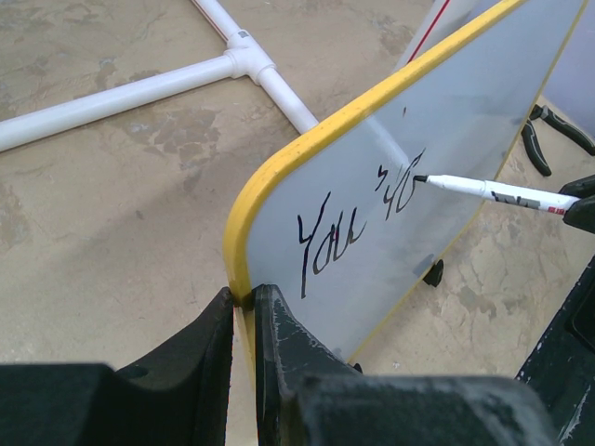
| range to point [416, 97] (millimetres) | 159 |
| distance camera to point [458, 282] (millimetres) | 456 |
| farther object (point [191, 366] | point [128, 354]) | point [128, 354] |
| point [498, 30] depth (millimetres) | 192 |
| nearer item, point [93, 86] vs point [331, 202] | point [331, 202] |
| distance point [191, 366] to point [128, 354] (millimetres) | 290 |
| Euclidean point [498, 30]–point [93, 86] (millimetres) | 409 |
